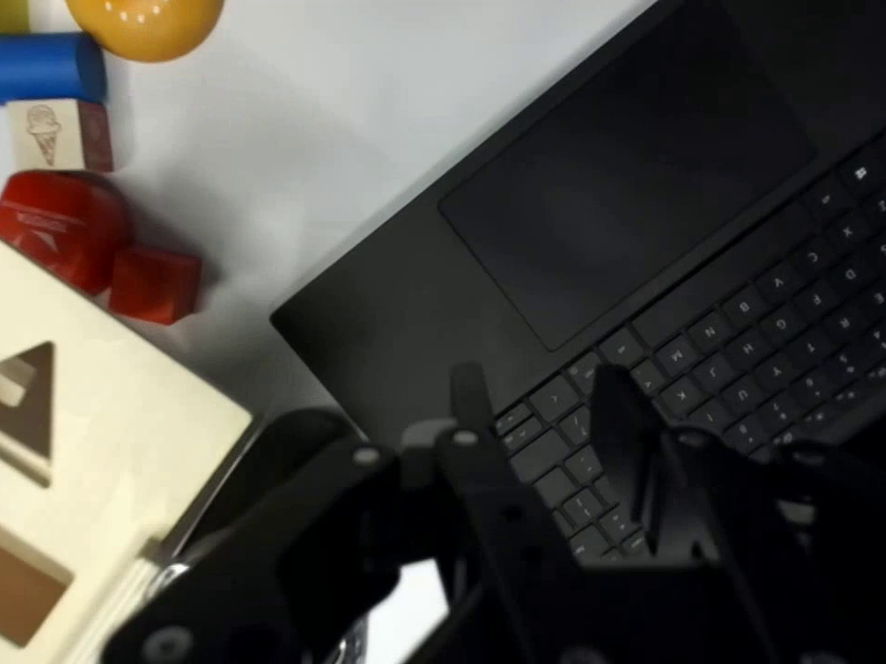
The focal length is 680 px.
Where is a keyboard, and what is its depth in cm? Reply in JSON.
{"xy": [848, 287], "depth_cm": 32.1}
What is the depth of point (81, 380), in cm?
20.2
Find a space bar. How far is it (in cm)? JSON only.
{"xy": [783, 231], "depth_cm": 31.6}
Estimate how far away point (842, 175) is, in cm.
31.1
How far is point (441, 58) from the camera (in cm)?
30.3
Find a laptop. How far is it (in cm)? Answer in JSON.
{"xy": [713, 227], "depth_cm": 31.5}
